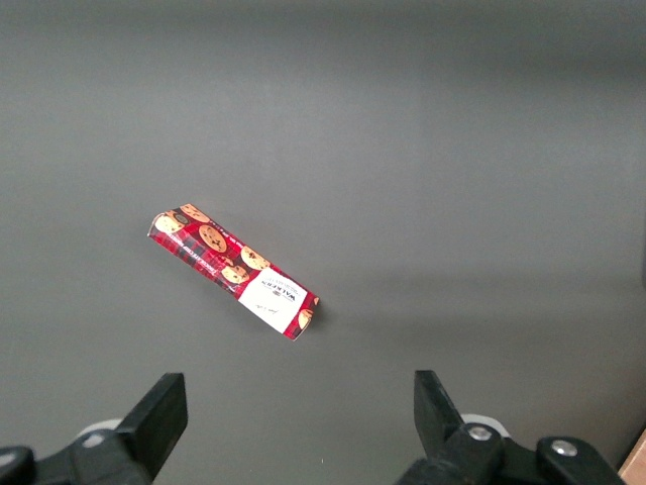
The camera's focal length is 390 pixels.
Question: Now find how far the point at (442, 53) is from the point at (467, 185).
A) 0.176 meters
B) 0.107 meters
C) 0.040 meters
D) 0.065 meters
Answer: A

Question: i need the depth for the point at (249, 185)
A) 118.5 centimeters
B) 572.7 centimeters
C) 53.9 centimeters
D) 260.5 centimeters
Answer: C

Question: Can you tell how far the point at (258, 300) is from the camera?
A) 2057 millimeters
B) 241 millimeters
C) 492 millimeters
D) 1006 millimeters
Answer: C

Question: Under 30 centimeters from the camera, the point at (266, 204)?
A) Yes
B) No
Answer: B

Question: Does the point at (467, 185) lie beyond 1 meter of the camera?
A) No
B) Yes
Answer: A

